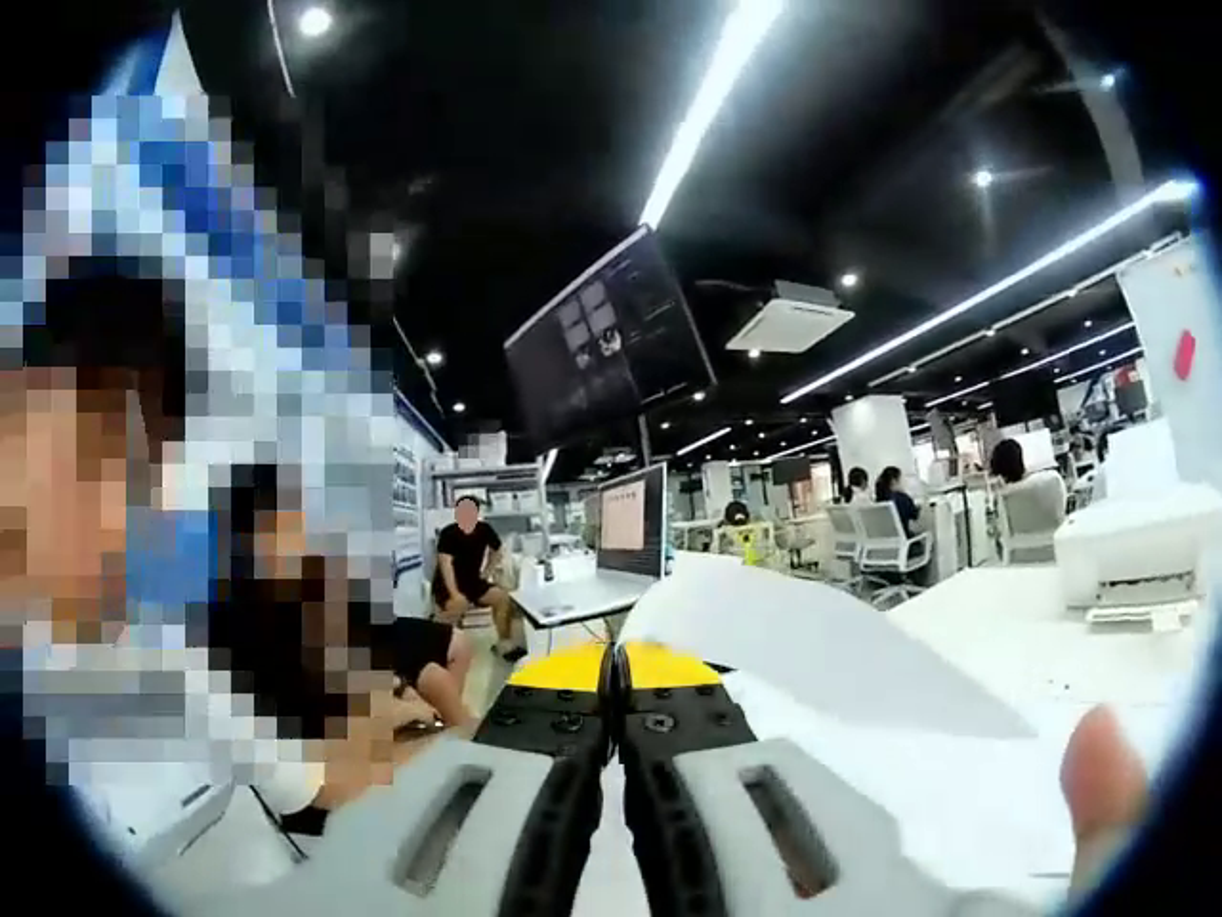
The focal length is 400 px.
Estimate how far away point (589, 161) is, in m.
1.737
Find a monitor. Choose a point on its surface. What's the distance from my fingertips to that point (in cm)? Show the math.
Where the fingertips would meet: at (645, 627), depth ≈ 12.8 cm
Monitor: at (634, 497), depth ≈ 87.7 cm
Forward = object depth - fingertip depth = 87.7 - 12.8 = 74.9 cm
Right of the fingertips ≈ 3.8 cm
Down from the fingertips ≈ 2.0 cm
Distance = √(forward² + right² + down²) = √(74.9² + 3.8² + 2.0²) = 75.0 cm
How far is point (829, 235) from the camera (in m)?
2.292
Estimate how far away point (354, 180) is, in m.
1.480
